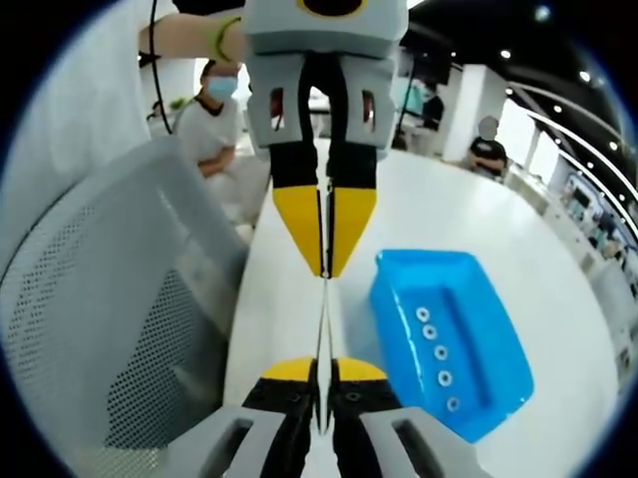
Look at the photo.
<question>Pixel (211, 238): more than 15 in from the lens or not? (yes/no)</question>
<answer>no</answer>
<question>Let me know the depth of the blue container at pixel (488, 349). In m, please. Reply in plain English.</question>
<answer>The blue container at pixel (488, 349) has a depth from the camera of 0.141 m.</answer>
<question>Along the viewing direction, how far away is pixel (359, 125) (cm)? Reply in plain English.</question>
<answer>Looking through the camera, pixel (359, 125) is about 8.9 cm away.</answer>
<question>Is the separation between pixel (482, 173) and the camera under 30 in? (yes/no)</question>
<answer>no</answer>
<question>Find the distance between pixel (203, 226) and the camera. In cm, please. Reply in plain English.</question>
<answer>The distance from the camera to pixel (203, 226) is 18.8 cm.</answer>
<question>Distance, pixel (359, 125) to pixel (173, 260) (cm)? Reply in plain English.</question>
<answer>Going straight from pixel (359, 125) to pixel (173, 260) covers 17.4 cm.</answer>
